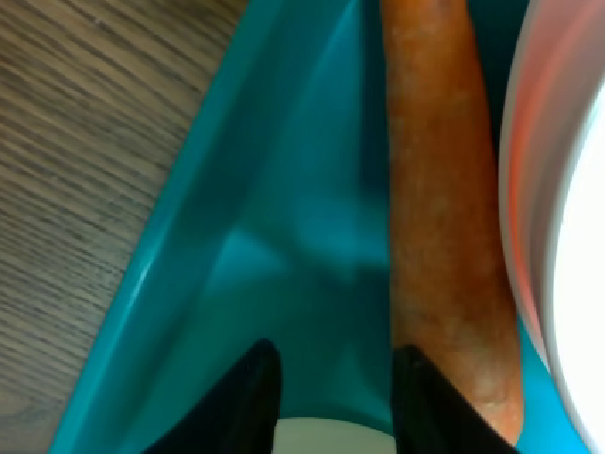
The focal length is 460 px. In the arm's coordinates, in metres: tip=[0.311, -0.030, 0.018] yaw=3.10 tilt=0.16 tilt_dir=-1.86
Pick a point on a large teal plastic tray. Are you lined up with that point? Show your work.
Large teal plastic tray: pixel (259, 263)
Going straight down, the gripper lands at: (330, 303)
Error right in the image ≈ -0.017 m
Error up in the image ≈ 0.011 m
Image right, in the arm's axes = (cos(yaw), sin(yaw)) = (cos(3.10), sin(3.10)) = (-0.999, 0.042)
Image up, in the arm's axes = (-sin(yaw), cos(yaw)) = (-0.042, -0.999)
Move = error right · image right + error up · image up = -0.017 · (-0.999, 0.042) + 0.011 · (-0.042, -0.999) = (0.017, -0.012) m
Target = tip + move = (0.311, -0.030) + (0.017, -0.012) = (0.328, -0.042) m
Length of the move = √(0.017² + (-0.012)²) = 0.021 m
Lined up (within 0.02 m)? 0.021 ≥ 0.02, so no
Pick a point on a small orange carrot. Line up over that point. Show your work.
Small orange carrot: pixel (454, 306)
Going straight down, the gripper lands at: (330, 303)
Error right in the image ≈ 0.023 m
Error up in the image ≈ 0.015 m
Image right, in the arm's axes = (cos(yaw), sin(yaw)) = (cos(3.10), sin(3.10)) = (-0.999, 0.042)
Image up, in the arm's axes = (-sin(yaw), cos(yaw)) = (-0.042, -0.999)
Move = error right · image right + error up · image up = 0.023 · (-0.999, 0.042) + 0.015 · (-0.042, -0.999) = (-0.024, -0.014) m
Target = tip + move = (0.311, -0.030) + (-0.024, -0.014) = (0.287, -0.044) m
Length of the move = √((-0.024)² + (-0.014)²) = 0.028 m
Lined up already (within 0.02 m)? 0.028 ≥ 0.02, so no
